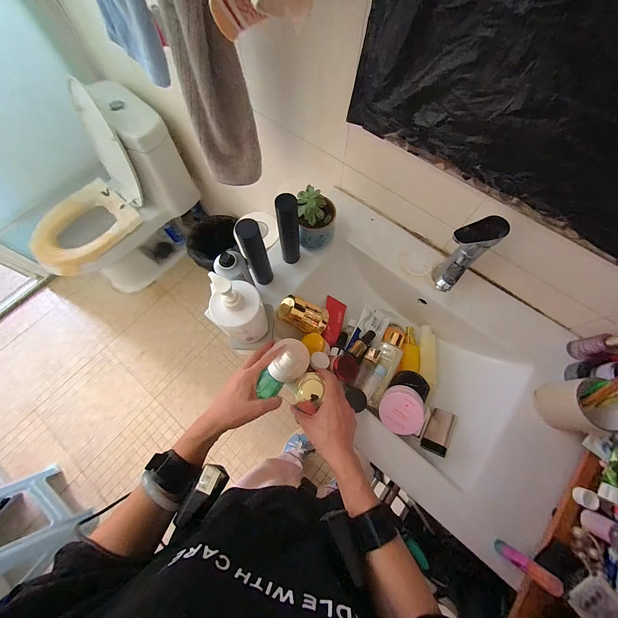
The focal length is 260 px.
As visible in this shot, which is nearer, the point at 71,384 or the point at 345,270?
the point at 345,270

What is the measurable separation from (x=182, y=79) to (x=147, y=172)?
0.71 meters

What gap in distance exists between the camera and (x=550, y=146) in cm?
34.2

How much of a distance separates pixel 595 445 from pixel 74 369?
172.7 cm

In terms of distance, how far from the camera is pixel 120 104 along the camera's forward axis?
92.7cm

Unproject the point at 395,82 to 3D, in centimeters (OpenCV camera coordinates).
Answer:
(13.3, -35.1, 40.5)

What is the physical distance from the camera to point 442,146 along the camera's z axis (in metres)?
0.43

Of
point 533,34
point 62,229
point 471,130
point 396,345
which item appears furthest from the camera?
point 62,229

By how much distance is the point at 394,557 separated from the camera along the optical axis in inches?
11.93

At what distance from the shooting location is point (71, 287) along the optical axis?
4.410 ft

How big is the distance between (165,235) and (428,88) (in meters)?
1.35

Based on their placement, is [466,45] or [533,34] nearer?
[533,34]

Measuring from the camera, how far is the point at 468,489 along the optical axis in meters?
0.47

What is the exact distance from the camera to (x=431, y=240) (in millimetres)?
610

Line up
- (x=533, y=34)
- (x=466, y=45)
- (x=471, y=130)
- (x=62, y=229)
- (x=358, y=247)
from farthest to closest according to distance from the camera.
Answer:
1. (x=62, y=229)
2. (x=358, y=247)
3. (x=471, y=130)
4. (x=466, y=45)
5. (x=533, y=34)

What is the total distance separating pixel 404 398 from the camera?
47.6 centimetres

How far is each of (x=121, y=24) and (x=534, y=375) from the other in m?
1.09

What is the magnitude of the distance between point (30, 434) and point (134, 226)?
952 millimetres

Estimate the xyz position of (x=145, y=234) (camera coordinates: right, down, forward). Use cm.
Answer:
(-74.0, -33.7, 118.3)

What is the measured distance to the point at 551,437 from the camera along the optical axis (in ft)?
1.55

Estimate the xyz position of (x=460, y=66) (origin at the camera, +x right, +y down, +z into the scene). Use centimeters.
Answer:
(20.0, -31.8, 34.4)

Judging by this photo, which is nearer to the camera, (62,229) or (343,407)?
(343,407)

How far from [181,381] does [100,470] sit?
17.01 inches
